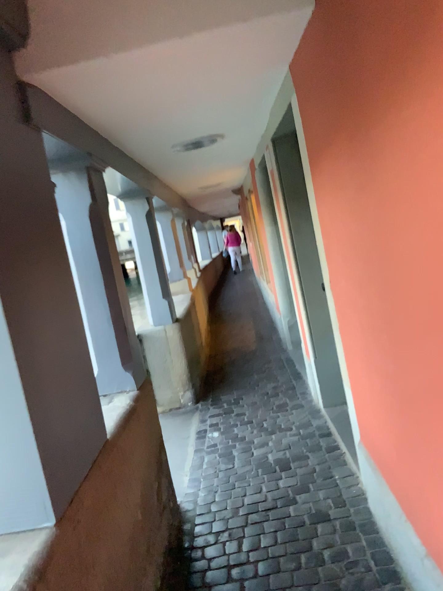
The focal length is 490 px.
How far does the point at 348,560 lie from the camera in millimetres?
2004

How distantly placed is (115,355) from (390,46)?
186 cm

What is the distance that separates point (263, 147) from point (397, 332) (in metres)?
2.84

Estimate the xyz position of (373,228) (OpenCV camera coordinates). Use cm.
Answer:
(43, -17, 138)

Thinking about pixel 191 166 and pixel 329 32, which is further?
pixel 191 166

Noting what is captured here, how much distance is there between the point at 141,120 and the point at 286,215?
1.47m

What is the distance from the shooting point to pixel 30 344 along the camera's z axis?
134 centimetres

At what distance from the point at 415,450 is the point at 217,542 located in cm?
129

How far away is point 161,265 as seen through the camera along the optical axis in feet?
14.2

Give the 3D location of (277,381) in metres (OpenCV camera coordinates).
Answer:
(0.50, 0.81, 4.36)

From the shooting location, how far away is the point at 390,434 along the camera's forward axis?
1662mm

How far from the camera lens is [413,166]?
3.30 feet

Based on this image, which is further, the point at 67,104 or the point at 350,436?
the point at 350,436

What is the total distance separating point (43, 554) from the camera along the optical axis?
48.0 inches

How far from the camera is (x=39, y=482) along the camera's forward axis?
4.32ft

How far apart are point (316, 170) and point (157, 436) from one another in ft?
5.26

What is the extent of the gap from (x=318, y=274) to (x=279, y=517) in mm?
1602

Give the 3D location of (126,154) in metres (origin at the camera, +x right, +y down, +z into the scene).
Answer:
(-0.61, -0.87, 3.20)

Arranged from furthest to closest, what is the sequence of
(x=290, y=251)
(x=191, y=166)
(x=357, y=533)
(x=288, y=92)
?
(x=191, y=166)
(x=290, y=251)
(x=288, y=92)
(x=357, y=533)

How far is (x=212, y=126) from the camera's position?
9.69 ft

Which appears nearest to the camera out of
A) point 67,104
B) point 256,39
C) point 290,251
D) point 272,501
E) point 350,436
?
point 256,39

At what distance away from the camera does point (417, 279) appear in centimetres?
111

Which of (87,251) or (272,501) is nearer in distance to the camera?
(87,251)
